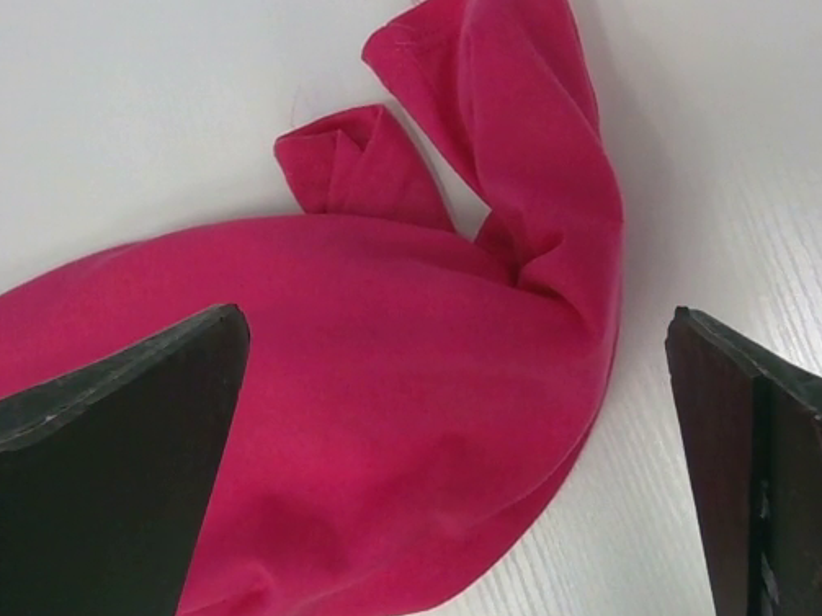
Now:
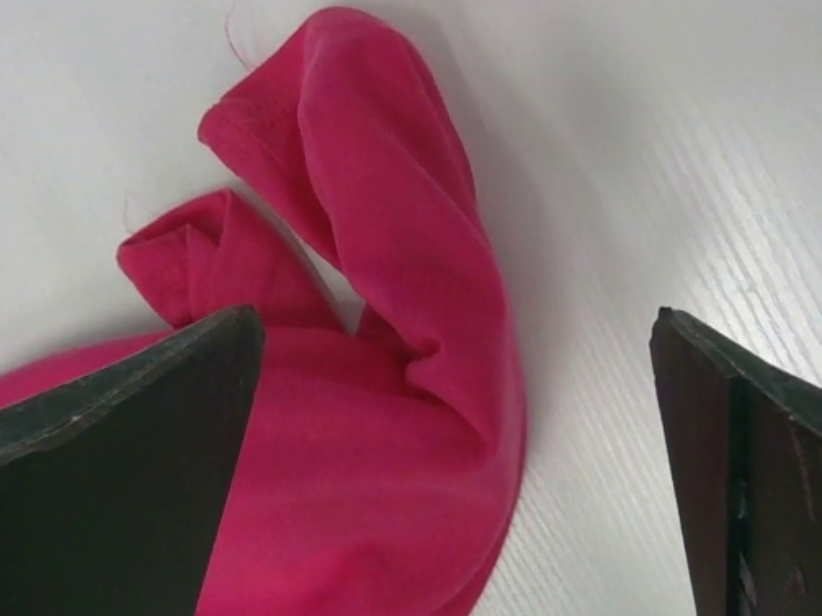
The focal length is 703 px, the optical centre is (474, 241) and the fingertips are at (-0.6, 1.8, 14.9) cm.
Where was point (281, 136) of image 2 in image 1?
[436, 61]
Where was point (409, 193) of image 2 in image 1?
[546, 111]
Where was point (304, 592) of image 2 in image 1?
[381, 478]
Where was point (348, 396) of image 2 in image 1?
[460, 288]
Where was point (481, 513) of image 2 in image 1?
[570, 408]
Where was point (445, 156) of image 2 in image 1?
[585, 90]
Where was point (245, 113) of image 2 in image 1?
[408, 37]
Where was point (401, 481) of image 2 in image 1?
[497, 367]
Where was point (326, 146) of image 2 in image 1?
[481, 63]
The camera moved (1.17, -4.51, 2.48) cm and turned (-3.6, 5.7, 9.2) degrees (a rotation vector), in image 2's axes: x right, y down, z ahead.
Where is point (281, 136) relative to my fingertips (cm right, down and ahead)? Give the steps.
Same point in image 1: (436, 61)
Lens distortion: small
Corrected for the turn = (436, 61) rotated by (3.6, -5.7, -9.2) degrees = (331, 25)
Shift in y = 25 - 136 = -111 px
Pixels from centre = 25 - 241 = -216 px
Depth = (focal length * move down - pixels from centre * move ahead) / shift = (703 * (-4.51) - (-216) * 2.48) / (-111) = (-3170.53 - (-535.68)) / (-111) = -2634.85 / (-111) = 23.7 cm
Right of the camera = (x - centre x) * depth / focal length = (281 - 474) * 23.7 / 703 = -6.5 cm
Down from the camera = (y - centre y) * depth / focal length = (136 - 241) * 23.7 / 703 = -3.5 cm
Offset = (right, down, depth) - fingertips = (-6.5, -3.5, 23.7) - (-0.6, 1.8, 14.9) = (-5.9, -5.3, 8.8) cm
Between the fingers? no
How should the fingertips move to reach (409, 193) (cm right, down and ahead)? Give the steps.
Same point in image 1: (546, 111)
Lens distortion: small
Corrected for the turn = (546, 111) rotated by (3.6, -5.7, -9.2) degrees = (451, 61)
Shift in y = 61 - 193 = -132 px
Pixels from centre = 61 - 241 = -180 px
Depth = (focal length * move down - pixels from centre * move ahead) / shift = (703 * (-4.51) - (-180) * 2.48) / (-132) = (-3170.53 - (-446.4)) / (-132) = -2724.13 / (-132) = 20.6 cm
Right of the camera = (x - centre x) * depth / focal length = (409 - 474) * 20.6 / 703 = -1.9 cm
Down from the camera = (y - centre y) * depth / focal length = (193 - 241) * 20.6 / 703 = -1.4 cm
Offset = (right, down, depth) - fingertips = (-1.9, -1.4, 20.6) - (-0.6, 1.8, 14.9) = (-1.3, -3.2, 5.7) cm
Between the fingers? no
